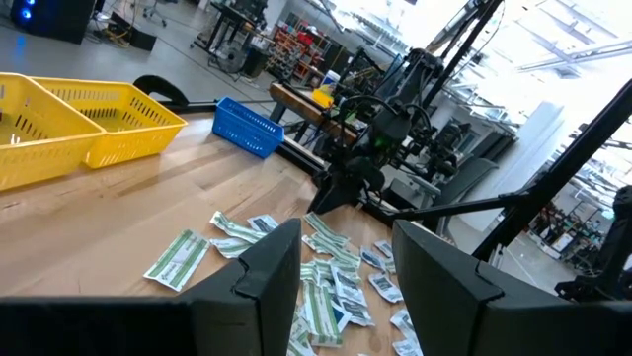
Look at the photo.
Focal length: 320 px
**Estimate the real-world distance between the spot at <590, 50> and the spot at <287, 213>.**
about 4.57 meters

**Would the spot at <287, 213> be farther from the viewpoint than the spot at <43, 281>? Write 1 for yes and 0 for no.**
1

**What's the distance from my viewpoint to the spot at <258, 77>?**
about 4.35 meters

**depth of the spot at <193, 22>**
about 4.66 meters

